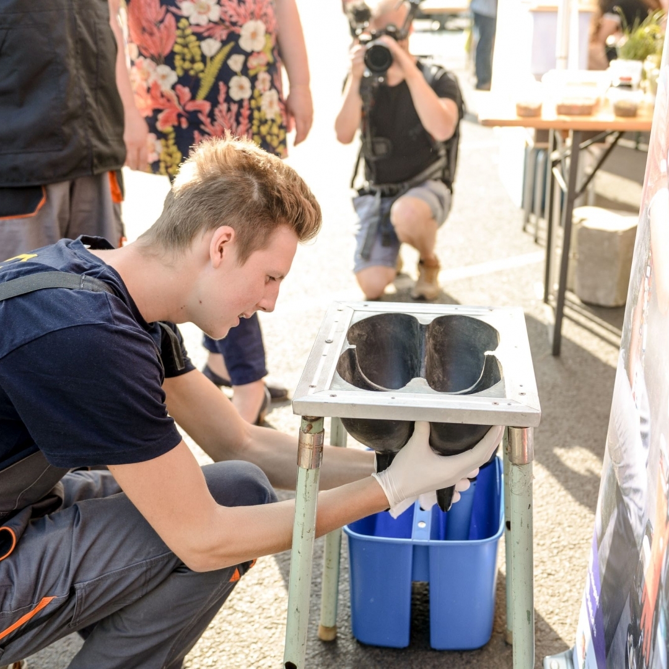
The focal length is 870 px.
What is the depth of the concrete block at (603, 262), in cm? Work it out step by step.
Edge pixels: (605, 208), (591, 303)
Physical size ≈ 38.0 cm
Size in the image = √((605 − 591)² + (303 − 208)²) = 96 px
Depth = focal length × physical size ÷ size in the image = 870 × 38.0 ÷ 96 = 344.4 cm
